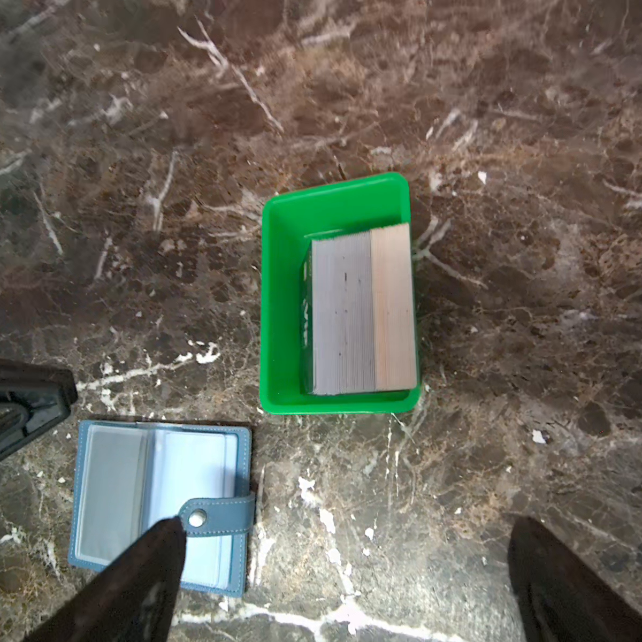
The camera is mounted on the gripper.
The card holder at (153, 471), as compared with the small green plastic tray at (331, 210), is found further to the left in the image.
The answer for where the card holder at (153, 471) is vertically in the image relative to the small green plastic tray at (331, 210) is down.
